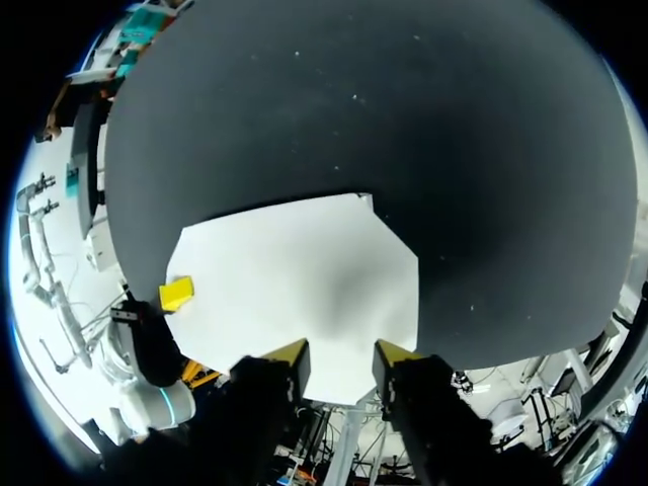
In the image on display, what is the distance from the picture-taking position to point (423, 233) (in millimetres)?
166

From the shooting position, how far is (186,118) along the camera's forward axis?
0.178m

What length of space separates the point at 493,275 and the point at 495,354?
116mm

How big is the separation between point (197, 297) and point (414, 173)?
0.780ft

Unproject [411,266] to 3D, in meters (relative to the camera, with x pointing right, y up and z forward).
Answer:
(0.049, -0.005, 0.138)

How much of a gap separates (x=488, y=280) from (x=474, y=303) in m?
0.027

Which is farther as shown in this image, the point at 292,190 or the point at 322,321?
the point at 292,190

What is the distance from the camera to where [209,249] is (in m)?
0.180

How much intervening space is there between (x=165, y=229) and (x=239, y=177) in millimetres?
192

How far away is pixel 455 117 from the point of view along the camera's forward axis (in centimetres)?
12.3

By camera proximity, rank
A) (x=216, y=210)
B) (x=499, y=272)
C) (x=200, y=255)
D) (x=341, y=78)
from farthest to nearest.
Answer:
(x=216, y=210) → (x=200, y=255) → (x=499, y=272) → (x=341, y=78)

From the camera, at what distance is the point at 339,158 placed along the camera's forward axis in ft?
0.531

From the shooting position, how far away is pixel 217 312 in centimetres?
17.8

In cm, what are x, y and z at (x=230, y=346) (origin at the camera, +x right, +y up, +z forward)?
(-10.4, -8.4, 17.4)

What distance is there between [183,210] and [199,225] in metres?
0.090

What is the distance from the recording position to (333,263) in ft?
0.476

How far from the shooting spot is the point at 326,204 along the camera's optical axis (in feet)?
0.463

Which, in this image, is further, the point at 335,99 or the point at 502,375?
the point at 502,375

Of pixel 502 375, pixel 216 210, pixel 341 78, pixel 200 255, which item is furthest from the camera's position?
pixel 502 375

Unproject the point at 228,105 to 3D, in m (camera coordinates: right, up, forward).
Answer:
(-0.120, 0.168, 0.163)

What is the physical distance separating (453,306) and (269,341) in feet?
0.564

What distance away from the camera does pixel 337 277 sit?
0.476ft

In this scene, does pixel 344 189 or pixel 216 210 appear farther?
pixel 216 210
